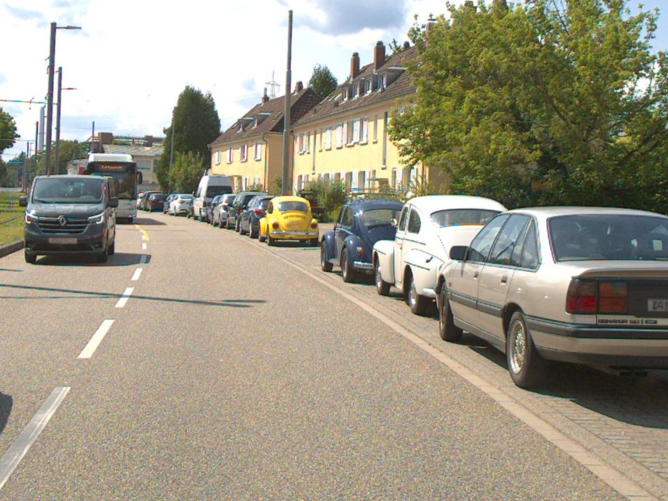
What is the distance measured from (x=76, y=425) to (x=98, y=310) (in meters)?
6.95

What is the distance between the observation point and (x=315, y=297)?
15.4 metres

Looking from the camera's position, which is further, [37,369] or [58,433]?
[37,369]

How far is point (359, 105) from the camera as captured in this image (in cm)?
5702

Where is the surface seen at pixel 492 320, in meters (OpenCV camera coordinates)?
(1.42, 0.60, 9.27)

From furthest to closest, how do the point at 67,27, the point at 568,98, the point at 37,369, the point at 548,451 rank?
1. the point at 67,27
2. the point at 568,98
3. the point at 37,369
4. the point at 548,451

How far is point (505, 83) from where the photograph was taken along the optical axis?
38.0 m

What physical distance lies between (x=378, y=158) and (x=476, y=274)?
4502cm

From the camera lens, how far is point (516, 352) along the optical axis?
860cm

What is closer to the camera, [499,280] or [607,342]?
[607,342]

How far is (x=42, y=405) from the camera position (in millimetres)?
7384

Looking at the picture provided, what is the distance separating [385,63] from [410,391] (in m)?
58.9

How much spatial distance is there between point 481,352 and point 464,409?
2.69 m

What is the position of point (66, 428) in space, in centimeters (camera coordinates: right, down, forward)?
(-178, 113, 664)

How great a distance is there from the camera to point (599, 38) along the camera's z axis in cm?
3373

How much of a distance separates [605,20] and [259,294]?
71.8 feet

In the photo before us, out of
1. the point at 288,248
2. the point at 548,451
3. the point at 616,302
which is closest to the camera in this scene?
the point at 548,451

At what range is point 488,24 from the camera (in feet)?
108

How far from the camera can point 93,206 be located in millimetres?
22875

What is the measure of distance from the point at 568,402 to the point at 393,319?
16.9 feet

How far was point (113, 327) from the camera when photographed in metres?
11.7

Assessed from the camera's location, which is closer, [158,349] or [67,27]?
[158,349]

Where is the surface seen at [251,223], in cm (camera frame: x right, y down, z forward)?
(-296, -93, 3599)
